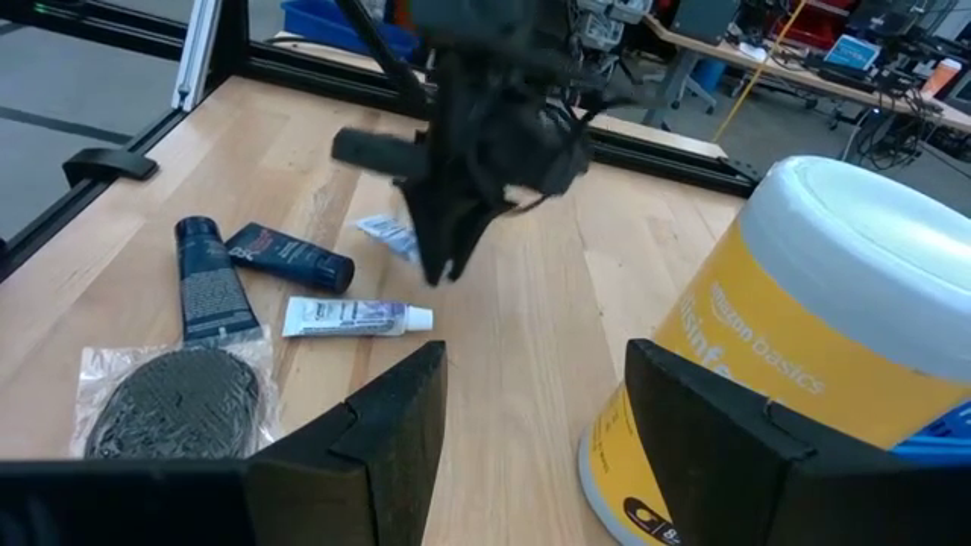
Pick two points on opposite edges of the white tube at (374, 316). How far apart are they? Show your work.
Physical size ≈ 10.1 cm
Edge pixels: (285, 316), (433, 316)
Size in the image = 433 - 285 = 148 px
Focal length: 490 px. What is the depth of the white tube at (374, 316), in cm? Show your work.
Distance from the camera = focal length · physical size / size in the image = 490 · 10.1 / 148 = 33.4 cm
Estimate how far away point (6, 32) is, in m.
2.100
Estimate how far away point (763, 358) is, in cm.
18.9
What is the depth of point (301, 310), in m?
0.341
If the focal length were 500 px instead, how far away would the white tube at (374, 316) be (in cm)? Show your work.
Distance from the camera = focal length · physical size / size in the image = 500 · 10.1 / 148 = 34.1 cm
